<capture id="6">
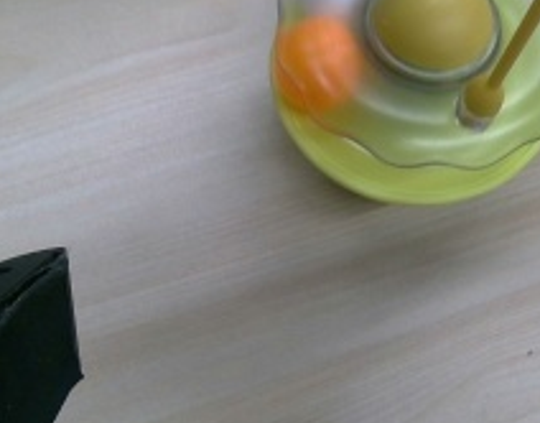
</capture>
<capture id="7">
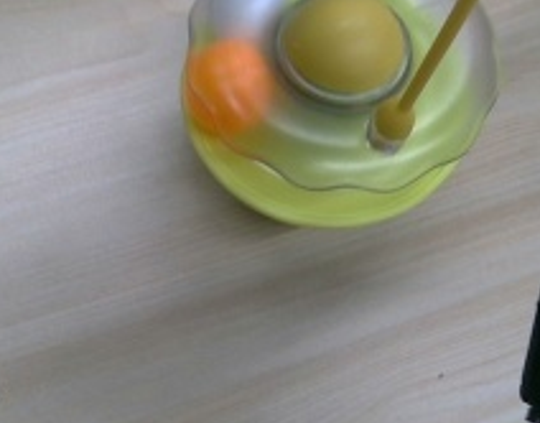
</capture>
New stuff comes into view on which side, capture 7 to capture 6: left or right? left
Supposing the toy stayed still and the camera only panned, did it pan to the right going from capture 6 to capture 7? yes
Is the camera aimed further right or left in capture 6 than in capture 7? left
